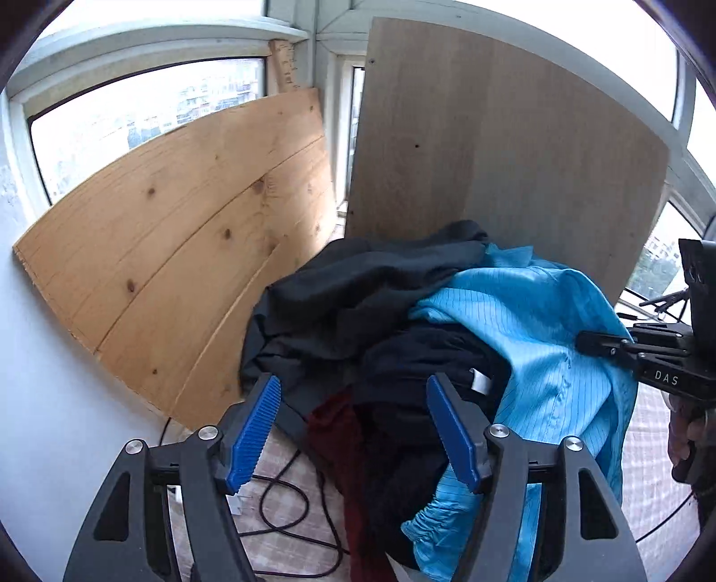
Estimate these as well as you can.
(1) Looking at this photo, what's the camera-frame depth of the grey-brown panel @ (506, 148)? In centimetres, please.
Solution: I'd say 31 cm.
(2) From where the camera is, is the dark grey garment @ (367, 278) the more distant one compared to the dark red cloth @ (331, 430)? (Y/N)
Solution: Y
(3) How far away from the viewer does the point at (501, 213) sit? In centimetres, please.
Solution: Approximately 37 cm.
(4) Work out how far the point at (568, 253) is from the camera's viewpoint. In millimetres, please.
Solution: Estimated at 359 mm.
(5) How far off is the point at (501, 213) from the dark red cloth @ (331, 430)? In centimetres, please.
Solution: ~38 cm
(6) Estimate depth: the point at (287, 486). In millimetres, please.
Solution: Looks like 215 mm.
